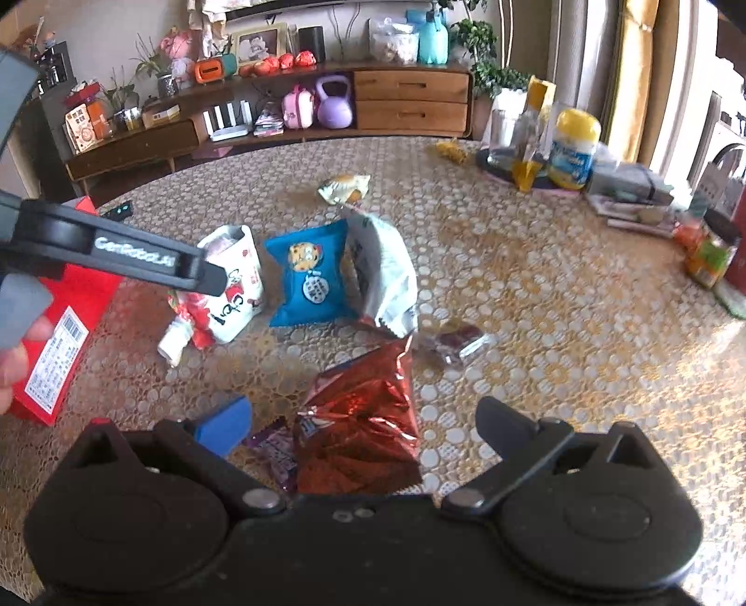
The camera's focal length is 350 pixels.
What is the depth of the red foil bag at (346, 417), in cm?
17.4
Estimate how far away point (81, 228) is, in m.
0.091
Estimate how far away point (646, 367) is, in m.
0.220
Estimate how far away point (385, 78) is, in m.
1.253
